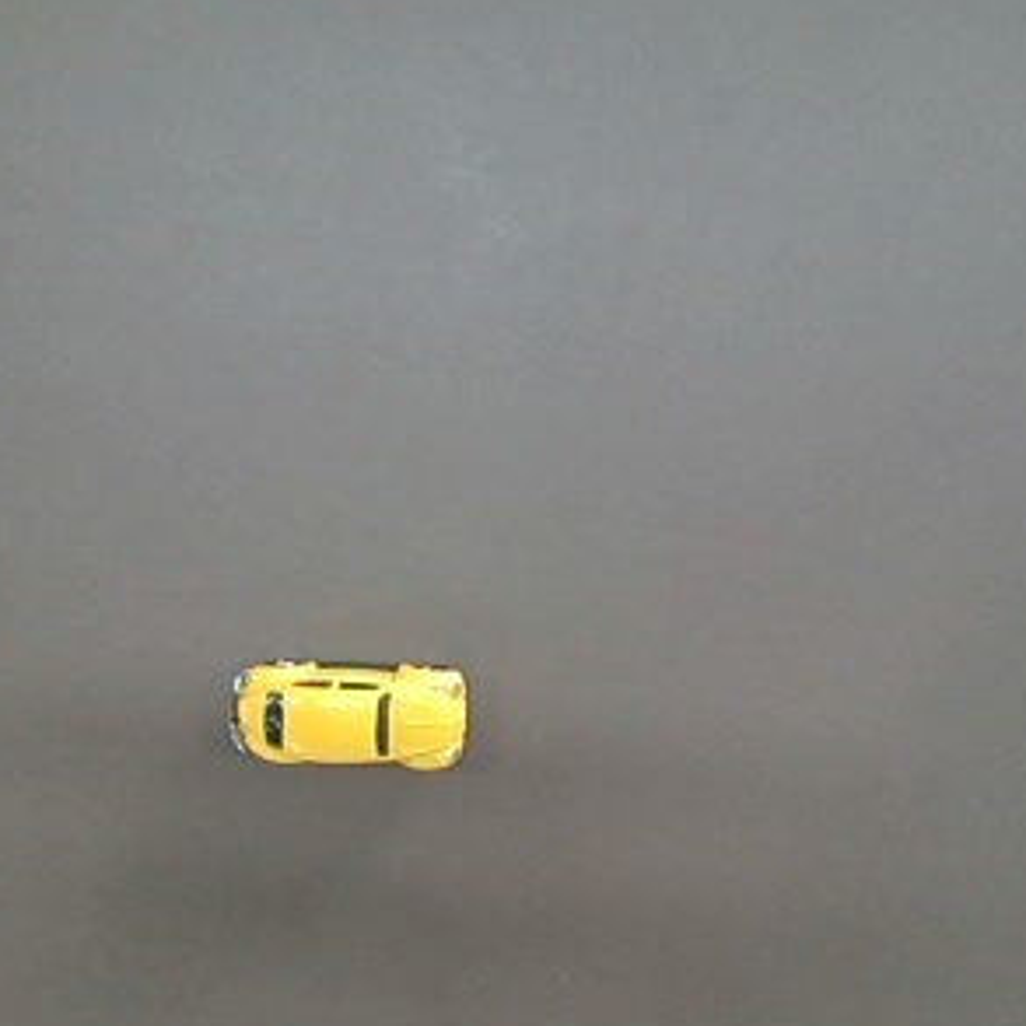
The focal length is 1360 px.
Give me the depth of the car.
24.1 in
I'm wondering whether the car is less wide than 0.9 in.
no
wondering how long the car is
4.2 in
